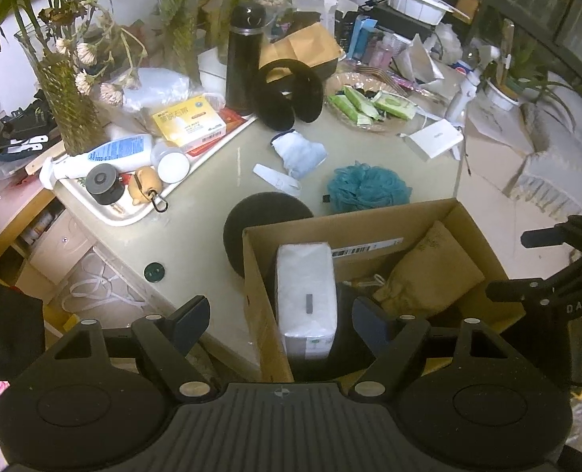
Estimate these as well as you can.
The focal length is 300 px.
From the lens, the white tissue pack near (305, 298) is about 23.0 centimeters away.
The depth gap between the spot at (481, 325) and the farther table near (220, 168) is 39.0 centimeters.
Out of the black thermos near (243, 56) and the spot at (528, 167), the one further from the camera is the spot at (528, 167).
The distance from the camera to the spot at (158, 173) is 39.0 centimeters.
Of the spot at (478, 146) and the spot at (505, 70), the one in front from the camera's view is the spot at (505, 70).
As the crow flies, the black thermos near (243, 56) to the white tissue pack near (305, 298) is 42.8 centimeters.
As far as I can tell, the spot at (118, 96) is 20.3 centimeters from the camera.
